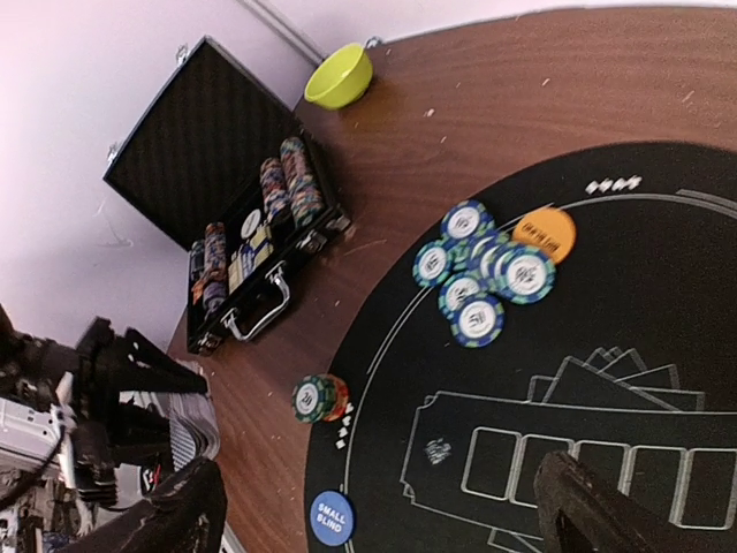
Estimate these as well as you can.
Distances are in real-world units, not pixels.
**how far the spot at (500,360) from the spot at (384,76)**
Approx. 44.3 cm

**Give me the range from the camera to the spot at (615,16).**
Approx. 29.7 cm

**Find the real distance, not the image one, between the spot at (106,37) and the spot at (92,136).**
Approx. 17.6 cm

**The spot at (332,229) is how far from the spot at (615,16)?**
Approx. 39.5 cm

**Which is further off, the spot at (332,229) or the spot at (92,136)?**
The spot at (92,136)

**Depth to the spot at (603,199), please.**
Approx. 24.7 cm

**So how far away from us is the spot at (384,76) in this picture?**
Approx. 52.2 cm

